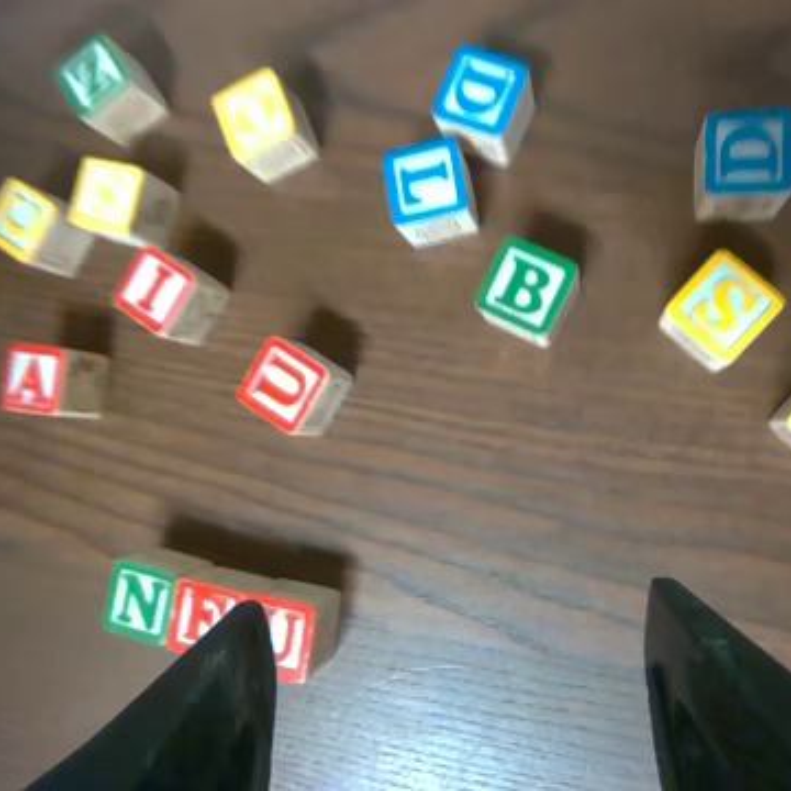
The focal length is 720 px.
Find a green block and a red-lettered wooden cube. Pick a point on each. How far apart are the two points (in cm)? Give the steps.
Green block: at (530, 282), depth ≈ 26.4 cm
Red-lettered wooden cube: at (293, 392), depth ≈ 28.1 cm
Difference in the image plane ≈ 10.0 cm
Depth difference = 28.1 - 26.4 = 1.7 cm
Distance = √(difference in the image plane² + depth difference²) = √(10.0² + 1.7²) = 10.1 cm
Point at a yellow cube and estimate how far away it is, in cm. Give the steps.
Location: (726, 304)
Edge pixels: (685, 349), (755, 273)
Size in pixels = √((755 - 685)² + (349 - 273)²) = 103 px
Actual size ≈ 3.5 cm
Depth = focal length · actual size / size in pixels = 720 · 3.5 / 103 = 24.5 cm
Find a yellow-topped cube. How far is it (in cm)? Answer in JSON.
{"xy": [258, 108], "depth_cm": 29.4}
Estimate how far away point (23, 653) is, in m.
0.333
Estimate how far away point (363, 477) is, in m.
0.303
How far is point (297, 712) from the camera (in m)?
0.302
